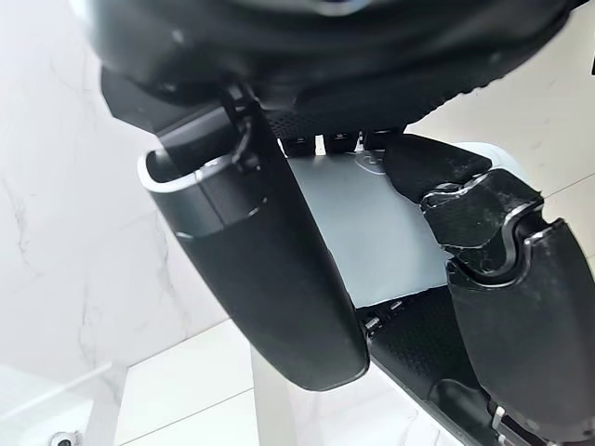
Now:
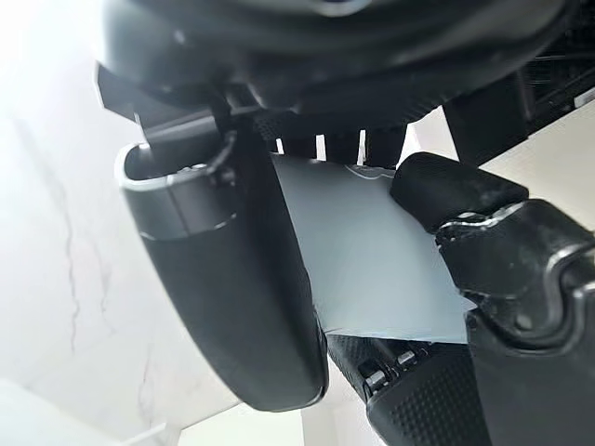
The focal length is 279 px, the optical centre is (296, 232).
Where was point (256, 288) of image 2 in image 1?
moved
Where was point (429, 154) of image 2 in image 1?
on the gripper
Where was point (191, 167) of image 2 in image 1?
moved
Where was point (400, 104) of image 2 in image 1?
on the gripper
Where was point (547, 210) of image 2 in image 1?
on the gripper
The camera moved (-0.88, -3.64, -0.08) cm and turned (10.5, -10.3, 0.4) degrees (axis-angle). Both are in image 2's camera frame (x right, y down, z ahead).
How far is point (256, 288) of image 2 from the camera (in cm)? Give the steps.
In image 1: it moved, so can't triangulate
Estimated depth ≈ 6.6 cm
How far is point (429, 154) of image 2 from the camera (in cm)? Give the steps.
In image 1: it moves with the camera, so can't triangulate
Estimated depth ≈ 9.7 cm
